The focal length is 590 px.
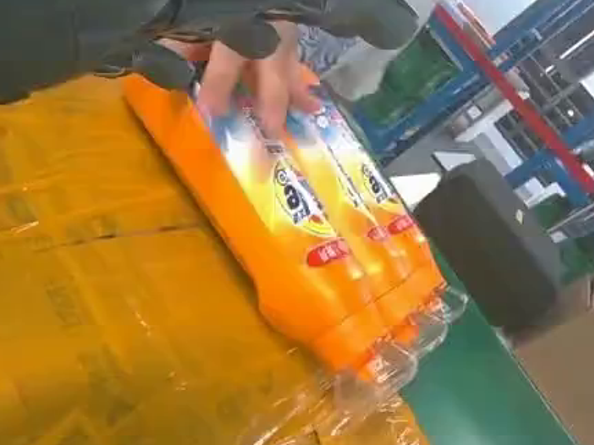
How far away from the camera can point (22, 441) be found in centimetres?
24.7

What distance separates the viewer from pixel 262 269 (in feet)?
1.327

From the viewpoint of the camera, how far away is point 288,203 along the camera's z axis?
1.387 feet

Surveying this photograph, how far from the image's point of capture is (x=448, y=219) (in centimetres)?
85.0

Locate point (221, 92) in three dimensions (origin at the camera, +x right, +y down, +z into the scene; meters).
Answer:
(-0.055, -0.094, 0.420)

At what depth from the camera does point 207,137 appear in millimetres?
411

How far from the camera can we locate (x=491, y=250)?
825 millimetres

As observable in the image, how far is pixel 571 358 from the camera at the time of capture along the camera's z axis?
0.782 m

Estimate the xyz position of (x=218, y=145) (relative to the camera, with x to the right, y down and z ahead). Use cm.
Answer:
(-5.5, -5.4, 40.9)

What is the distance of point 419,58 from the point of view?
8.877 ft

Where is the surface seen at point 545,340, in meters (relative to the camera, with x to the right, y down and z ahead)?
(0.329, 0.157, 0.795)

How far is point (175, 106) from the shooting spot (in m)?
0.420
